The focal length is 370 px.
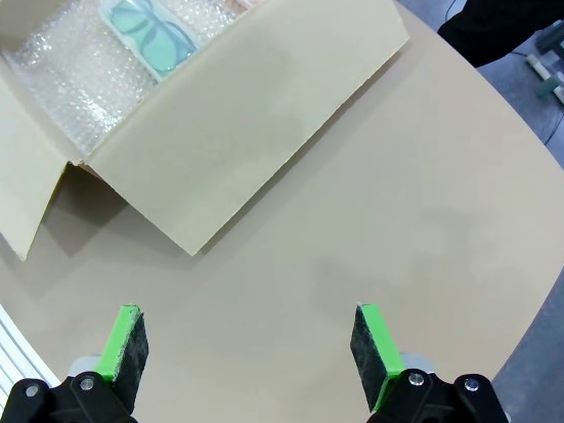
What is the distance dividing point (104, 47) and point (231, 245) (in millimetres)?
270

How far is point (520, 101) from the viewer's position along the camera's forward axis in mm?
1397

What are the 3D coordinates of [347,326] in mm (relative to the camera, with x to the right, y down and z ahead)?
(64, 111, 343)

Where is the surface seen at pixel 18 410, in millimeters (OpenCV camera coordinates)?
(-69, 51, 69)

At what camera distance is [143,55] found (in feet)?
1.147

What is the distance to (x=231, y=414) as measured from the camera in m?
0.322

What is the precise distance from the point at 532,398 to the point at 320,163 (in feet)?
5.088

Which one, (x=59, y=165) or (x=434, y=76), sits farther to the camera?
(x=434, y=76)

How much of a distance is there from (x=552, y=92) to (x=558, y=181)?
5.014ft

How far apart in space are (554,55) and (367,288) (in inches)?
76.69

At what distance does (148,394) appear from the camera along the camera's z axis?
0.320m

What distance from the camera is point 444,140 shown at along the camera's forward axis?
1.245ft

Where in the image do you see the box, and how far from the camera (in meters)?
[203,123], 0.293 meters

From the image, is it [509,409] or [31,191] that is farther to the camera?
[509,409]

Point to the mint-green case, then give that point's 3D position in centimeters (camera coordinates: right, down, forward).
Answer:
[150, 31], at (-13.9, -19.4, 34.8)

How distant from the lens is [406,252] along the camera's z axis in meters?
0.358

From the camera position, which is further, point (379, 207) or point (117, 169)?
point (379, 207)

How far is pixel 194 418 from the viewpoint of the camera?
31.9 centimetres

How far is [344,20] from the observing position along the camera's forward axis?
0.327 metres
